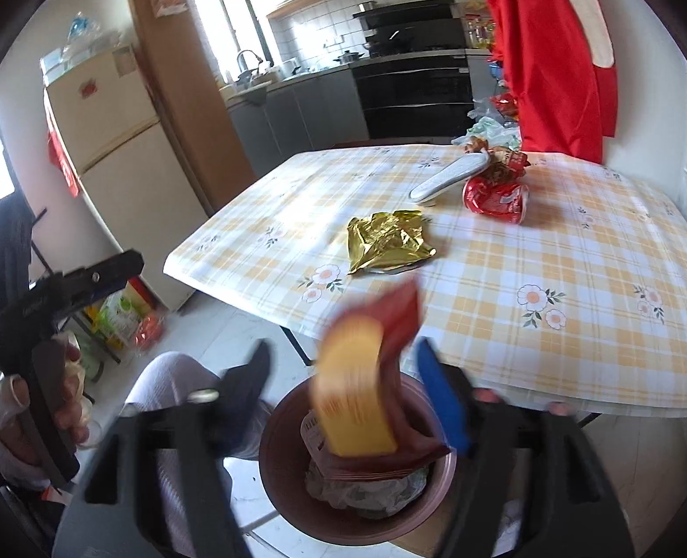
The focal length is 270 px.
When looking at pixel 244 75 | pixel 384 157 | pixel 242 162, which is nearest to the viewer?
pixel 384 157

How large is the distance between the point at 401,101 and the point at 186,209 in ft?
5.623

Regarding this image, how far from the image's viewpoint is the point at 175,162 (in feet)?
3.417

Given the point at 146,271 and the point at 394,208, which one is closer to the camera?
the point at 394,208

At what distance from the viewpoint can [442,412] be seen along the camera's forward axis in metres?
0.083

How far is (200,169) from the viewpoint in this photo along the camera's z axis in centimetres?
112.7

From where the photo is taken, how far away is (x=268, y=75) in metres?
1.859

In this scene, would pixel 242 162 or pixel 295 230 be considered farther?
pixel 242 162

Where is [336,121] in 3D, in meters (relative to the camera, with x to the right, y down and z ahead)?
(-0.061, -1.373, 2.074)

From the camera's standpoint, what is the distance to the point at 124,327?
3.577 feet

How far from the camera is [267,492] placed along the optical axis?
26.4 cm

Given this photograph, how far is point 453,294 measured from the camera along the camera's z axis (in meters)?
0.293

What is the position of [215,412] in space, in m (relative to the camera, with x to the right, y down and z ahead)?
(-0.042, 0.044, 0.074)

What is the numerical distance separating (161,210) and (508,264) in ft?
4.427

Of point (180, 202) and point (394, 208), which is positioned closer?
point (394, 208)

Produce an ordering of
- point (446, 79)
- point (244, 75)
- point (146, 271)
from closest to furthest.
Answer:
point (146, 271) < point (446, 79) < point (244, 75)

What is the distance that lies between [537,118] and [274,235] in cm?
66.5

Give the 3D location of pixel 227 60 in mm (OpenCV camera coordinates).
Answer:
(-1034, -1936, 1642)

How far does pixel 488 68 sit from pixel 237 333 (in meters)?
2.162

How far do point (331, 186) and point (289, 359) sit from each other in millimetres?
590

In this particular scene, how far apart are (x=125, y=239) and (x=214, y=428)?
1.289 metres

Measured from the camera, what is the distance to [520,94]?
41.6 cm

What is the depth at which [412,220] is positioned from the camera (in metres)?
0.391
